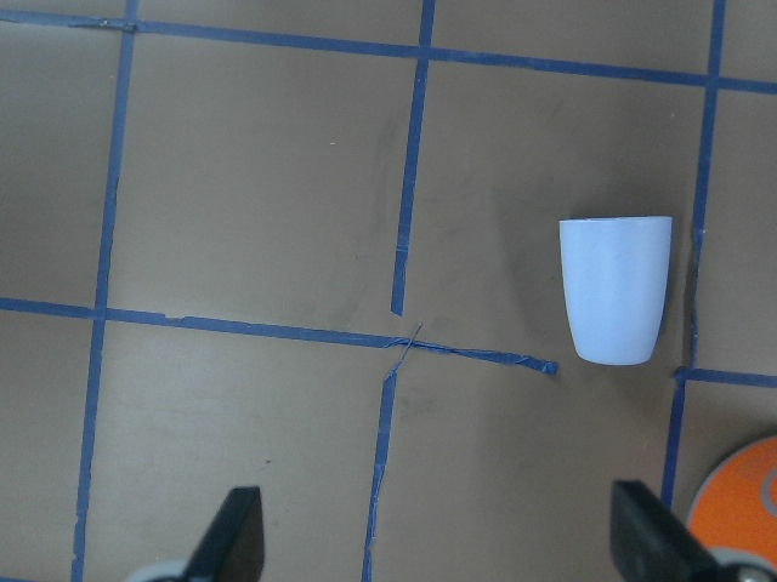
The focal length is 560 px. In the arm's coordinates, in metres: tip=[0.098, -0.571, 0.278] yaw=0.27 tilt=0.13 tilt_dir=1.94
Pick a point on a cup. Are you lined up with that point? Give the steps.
Cup: at (613, 257)
Going straight down, the gripper lands at: (414, 370)
Error right in the picture ≈ 0.140 m
Error up in the picture ≈ 0.084 m
Picture right, in the arm's axes = (cos(yaw), sin(yaw)) = (cos(0.27), sin(0.27)) = (0.964, 0.267)
Picture up, in the arm's axes = (-sin(yaw), cos(yaw)) = (-0.267, 0.964)
Move = error right · picture right + error up · picture up = 0.140 · (0.964, 0.267) + 0.084 · (-0.267, 0.964) = (0.113, 0.118) m
New position = tip + move = (0.098, -0.571) + (0.113, 0.118) = (0.211, -0.453) m
Length of the move = √(0.113² + 0.118²) = 0.163 m
Lined up (within 0.02 m)? 0.163 ≥ 0.02, so no
